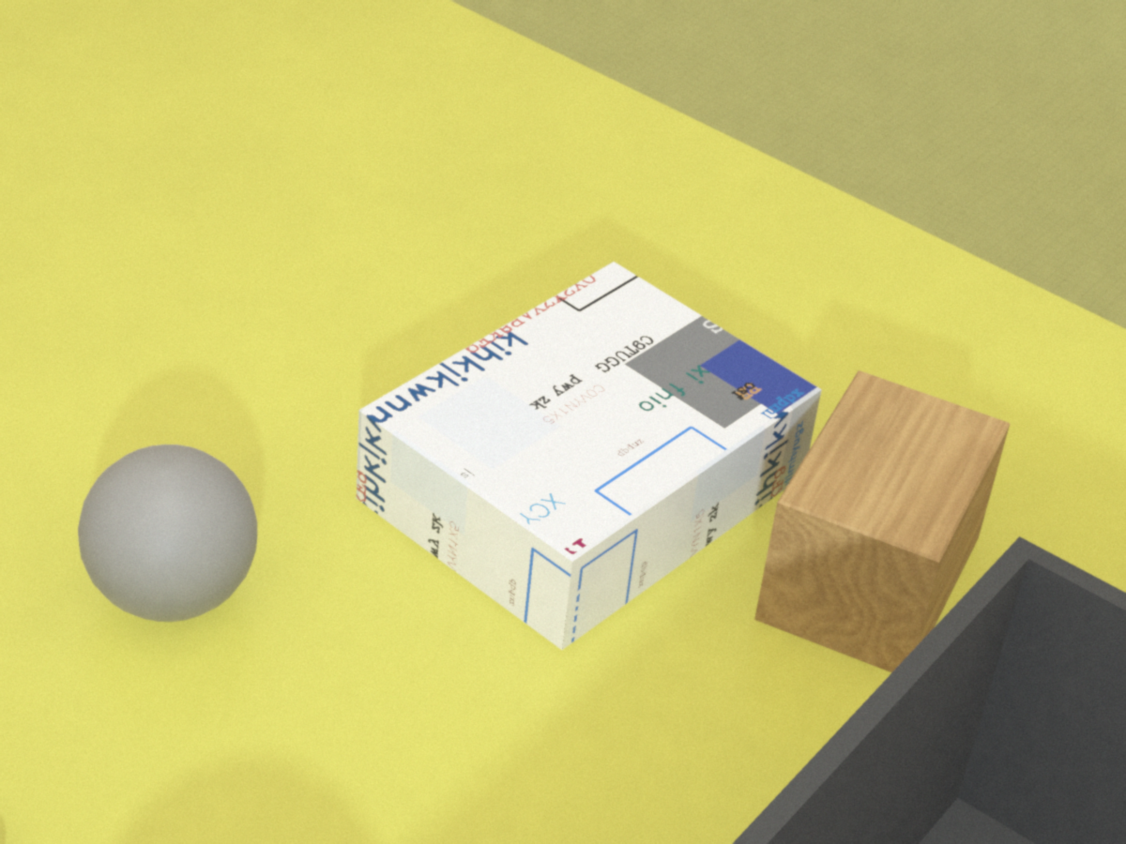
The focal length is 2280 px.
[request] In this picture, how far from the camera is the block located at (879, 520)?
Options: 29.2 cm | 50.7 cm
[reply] 50.7 cm
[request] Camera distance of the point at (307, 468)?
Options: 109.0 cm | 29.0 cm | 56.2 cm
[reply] 56.2 cm
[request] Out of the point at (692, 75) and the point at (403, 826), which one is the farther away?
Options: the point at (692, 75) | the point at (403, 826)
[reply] the point at (692, 75)
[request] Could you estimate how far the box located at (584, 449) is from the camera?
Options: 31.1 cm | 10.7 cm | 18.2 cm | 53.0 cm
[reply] 53.0 cm
